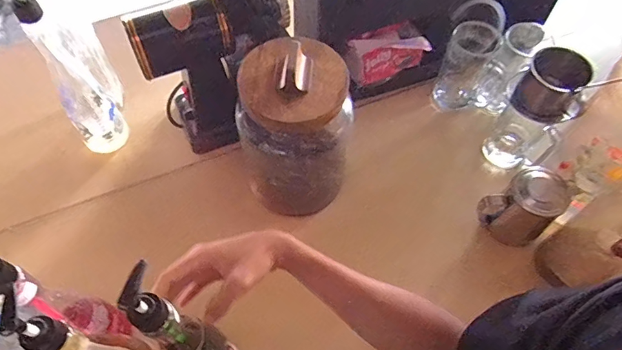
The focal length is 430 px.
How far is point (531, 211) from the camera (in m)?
0.565
